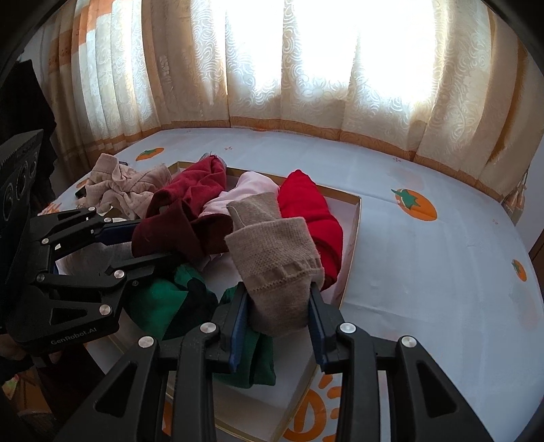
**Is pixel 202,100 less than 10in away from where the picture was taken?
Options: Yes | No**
No

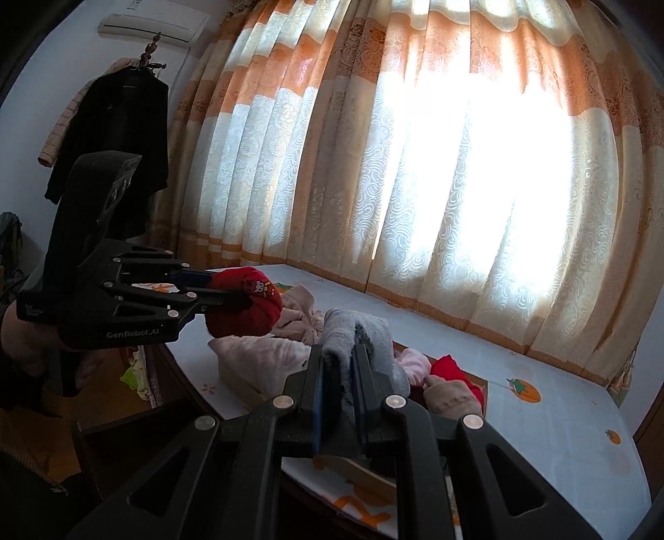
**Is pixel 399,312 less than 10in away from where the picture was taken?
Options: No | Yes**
No

